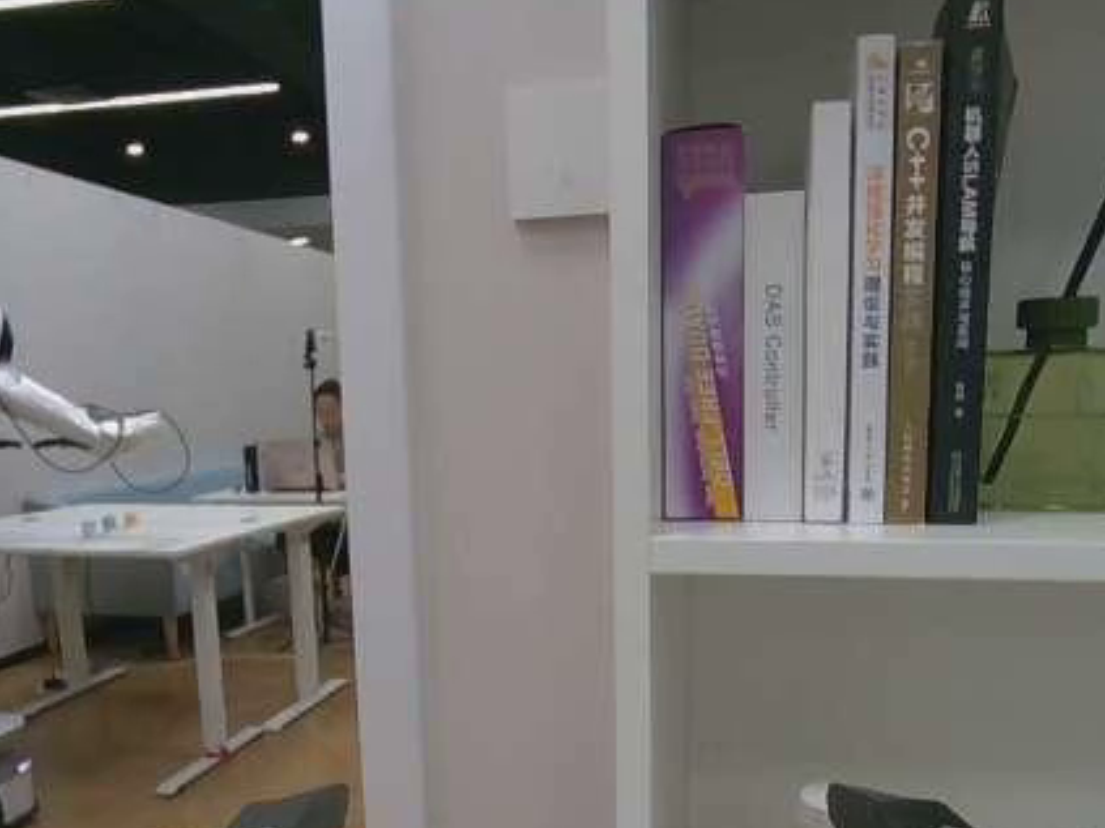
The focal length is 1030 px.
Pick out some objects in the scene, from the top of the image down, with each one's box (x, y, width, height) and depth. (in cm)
white book: [846, 34, 50, 491]; 50.6 cm
brown book: [886, 42, 54, 480]; 49.5 cm
white box: [504, 78, 105, 141]; 72.2 cm
white book: [805, 99, 47, 423]; 51.0 cm
purple box: [661, 125, 86, 395]; 52.7 cm
white book: [742, 191, 63, 329]; 52.3 cm

